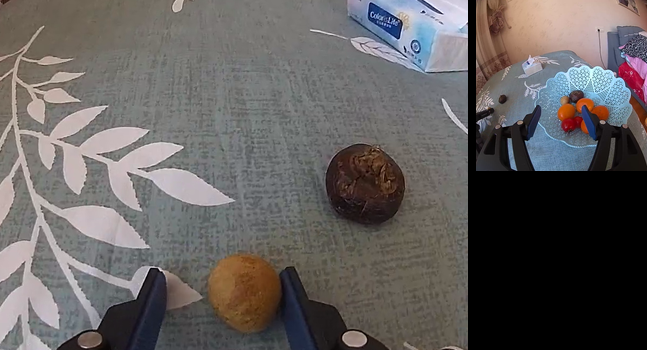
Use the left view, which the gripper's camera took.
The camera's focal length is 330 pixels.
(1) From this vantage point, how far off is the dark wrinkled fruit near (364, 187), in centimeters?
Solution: about 14 cm
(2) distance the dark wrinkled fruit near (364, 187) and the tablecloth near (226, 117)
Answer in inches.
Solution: about 3 in
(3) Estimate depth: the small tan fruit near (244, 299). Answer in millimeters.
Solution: about 103 mm
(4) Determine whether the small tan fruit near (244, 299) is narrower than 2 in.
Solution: yes
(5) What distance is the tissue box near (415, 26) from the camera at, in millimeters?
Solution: about 226 mm
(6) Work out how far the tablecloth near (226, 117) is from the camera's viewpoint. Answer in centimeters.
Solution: about 19 cm
